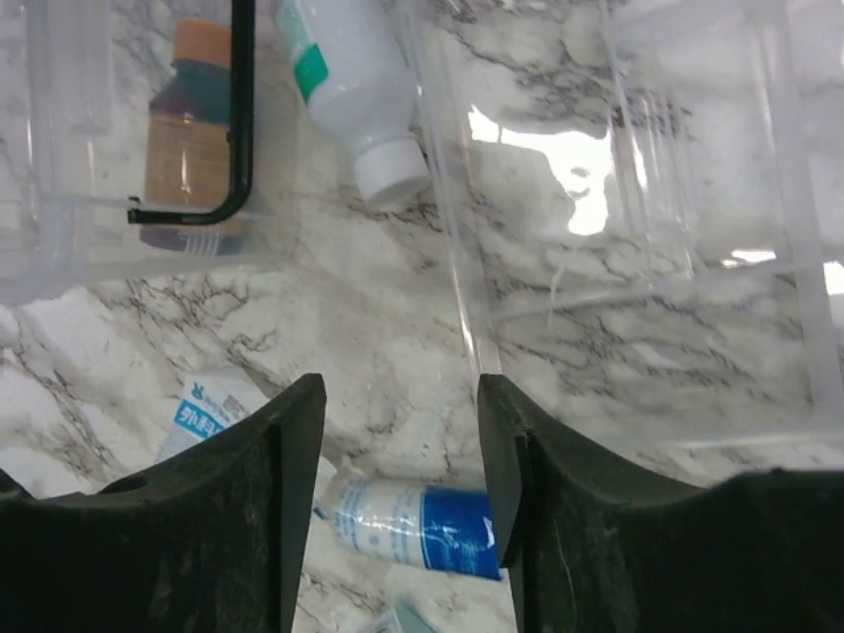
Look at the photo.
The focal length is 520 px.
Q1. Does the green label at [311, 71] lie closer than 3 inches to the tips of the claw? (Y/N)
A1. N

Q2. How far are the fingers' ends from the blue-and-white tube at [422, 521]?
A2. 96 millimeters

